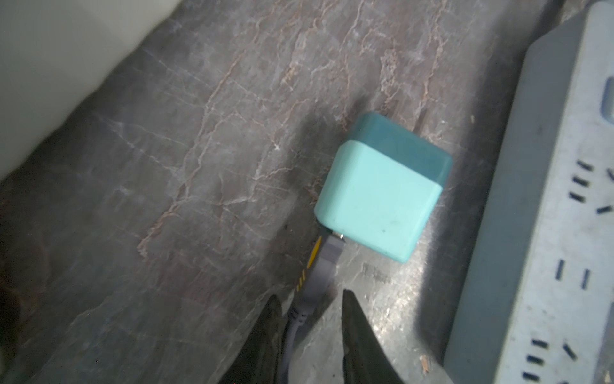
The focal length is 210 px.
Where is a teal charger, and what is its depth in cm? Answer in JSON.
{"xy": [389, 172], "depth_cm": 8.5}
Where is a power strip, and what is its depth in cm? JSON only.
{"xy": [529, 327], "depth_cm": 8.6}
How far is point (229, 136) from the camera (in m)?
0.101
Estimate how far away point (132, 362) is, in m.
0.095
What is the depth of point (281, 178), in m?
0.103
